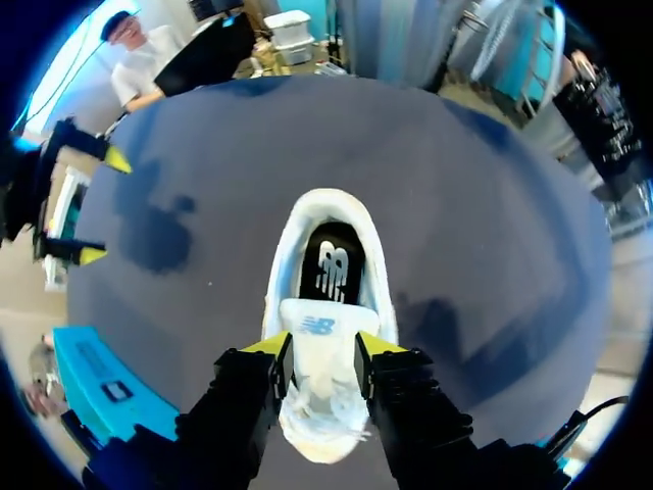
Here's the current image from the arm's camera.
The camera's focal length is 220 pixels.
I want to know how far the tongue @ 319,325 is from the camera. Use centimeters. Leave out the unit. 14.3
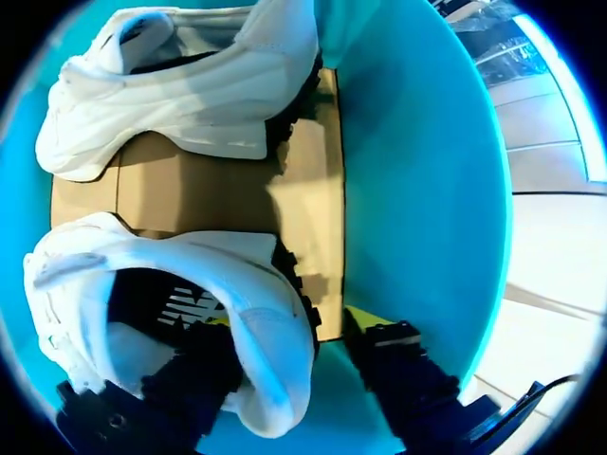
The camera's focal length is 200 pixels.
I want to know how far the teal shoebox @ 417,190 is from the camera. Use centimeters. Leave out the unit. 8.9
